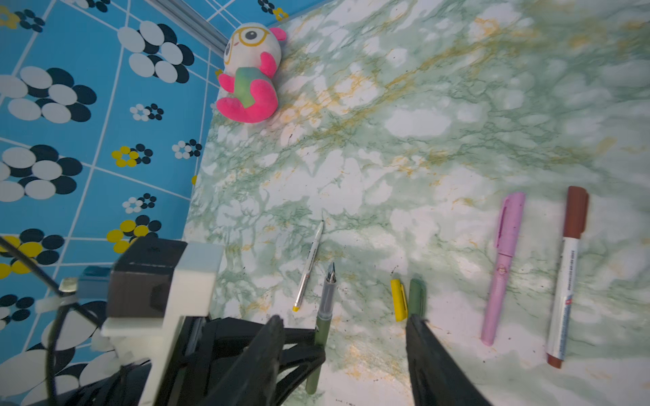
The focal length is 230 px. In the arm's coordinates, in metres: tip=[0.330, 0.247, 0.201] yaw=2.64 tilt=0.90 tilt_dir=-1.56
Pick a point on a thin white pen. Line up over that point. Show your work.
Thin white pen: pixel (309, 264)
Spot straight below the gripper: (430, 289)
Gap right in the picture: about -0.167 m
Gap up in the picture: about 0.027 m
Picture right, in the arm's axes = (cos(yaw), sin(yaw)) = (cos(2.64), sin(2.64)) = (-0.877, 0.481)
Picture up, in the arm's axes = (-sin(yaw), cos(yaw)) = (-0.481, -0.877)
Move = gap right * picture right + gap up * picture up = -0.167 * (-0.877, 0.481) + 0.027 * (-0.481, -0.877) = (0.133, -0.104) m
Target = tip + move = (0.330, 0.247) + (0.133, -0.104) = (0.463, 0.143) m
Length of the move = sqrt(0.133^2 + (-0.104)^2) = 0.169 m
Lined up before moving (within 0.02 m)? 0.169 >= 0.02, so no
